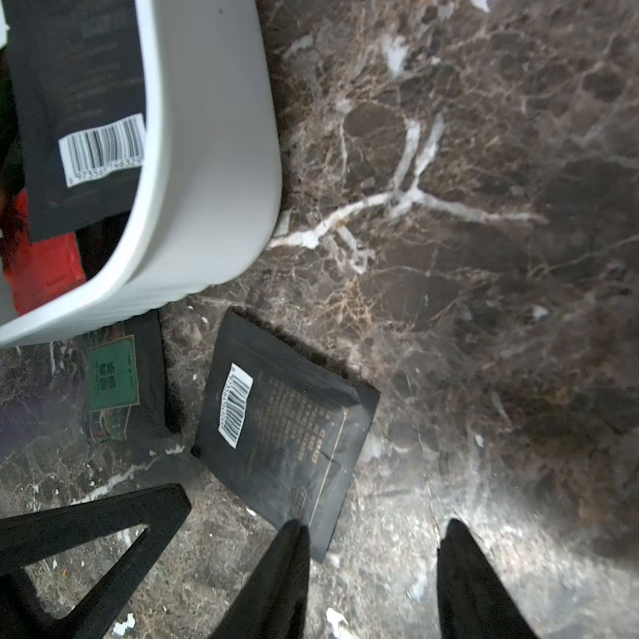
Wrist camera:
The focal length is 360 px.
Question: What's the straight-line gap from fingertip to the barcode-labelled sachet near [105, 149]?
Answer: 14.7 cm

